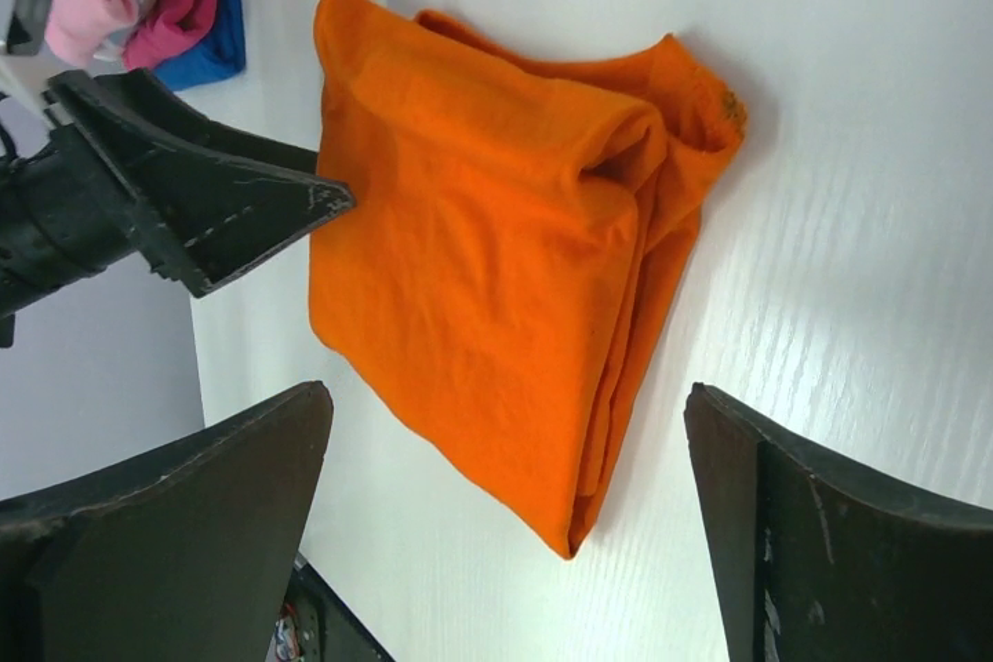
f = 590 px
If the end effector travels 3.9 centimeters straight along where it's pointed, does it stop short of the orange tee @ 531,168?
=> yes
